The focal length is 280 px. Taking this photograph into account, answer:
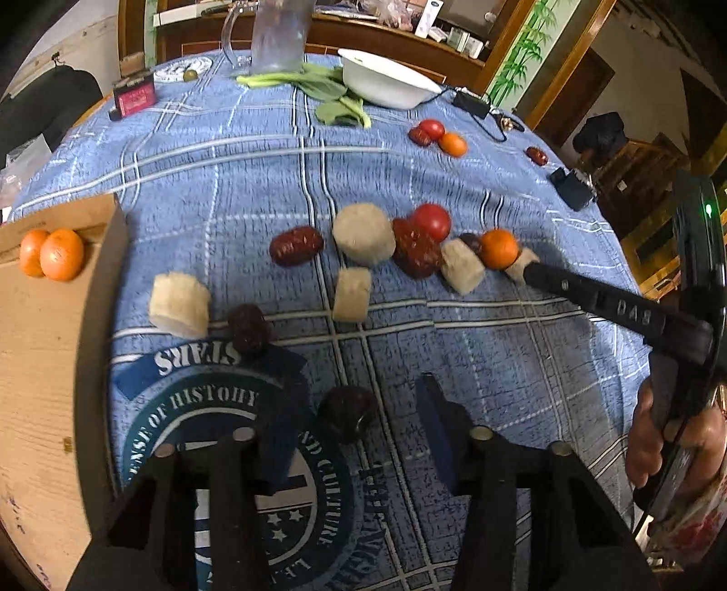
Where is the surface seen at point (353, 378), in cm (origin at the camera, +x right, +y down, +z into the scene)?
(-0.5, 3.7, 14.1)

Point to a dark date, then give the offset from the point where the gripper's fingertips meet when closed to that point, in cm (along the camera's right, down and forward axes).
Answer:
[348,413], offset (-0.6, 1.1, -1.5)

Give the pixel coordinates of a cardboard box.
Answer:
(41,346)

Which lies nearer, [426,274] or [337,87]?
[426,274]

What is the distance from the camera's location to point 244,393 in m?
0.122

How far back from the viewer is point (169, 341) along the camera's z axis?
0.392ft

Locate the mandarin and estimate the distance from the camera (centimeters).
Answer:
(499,248), 19.2 centimeters

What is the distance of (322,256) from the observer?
0.559 ft

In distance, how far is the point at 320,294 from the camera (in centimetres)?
15.8

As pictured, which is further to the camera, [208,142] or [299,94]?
[299,94]

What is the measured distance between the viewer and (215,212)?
162mm

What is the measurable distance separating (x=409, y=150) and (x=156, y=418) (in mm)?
309

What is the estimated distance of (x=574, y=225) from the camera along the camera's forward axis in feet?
1.038

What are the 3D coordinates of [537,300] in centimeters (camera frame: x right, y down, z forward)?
(15.2, -0.5, 20.9)

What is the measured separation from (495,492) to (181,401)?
0.437 feet

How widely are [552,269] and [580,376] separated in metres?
0.110

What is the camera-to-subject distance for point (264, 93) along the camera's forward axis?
0.262 m

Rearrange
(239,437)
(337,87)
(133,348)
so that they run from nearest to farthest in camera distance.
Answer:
(239,437)
(133,348)
(337,87)

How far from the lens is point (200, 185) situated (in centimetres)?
17.0

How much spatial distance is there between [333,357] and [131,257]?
0.145m
